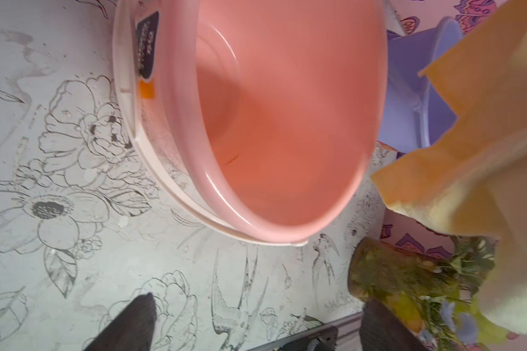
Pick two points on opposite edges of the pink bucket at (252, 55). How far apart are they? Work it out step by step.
Real span: about 22.0 cm
Edges: (115, 80), (385, 80)
Apparent span = 385 - 115 = 270 px
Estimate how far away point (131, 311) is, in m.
0.08
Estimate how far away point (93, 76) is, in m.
0.25
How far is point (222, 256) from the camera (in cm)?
38.1
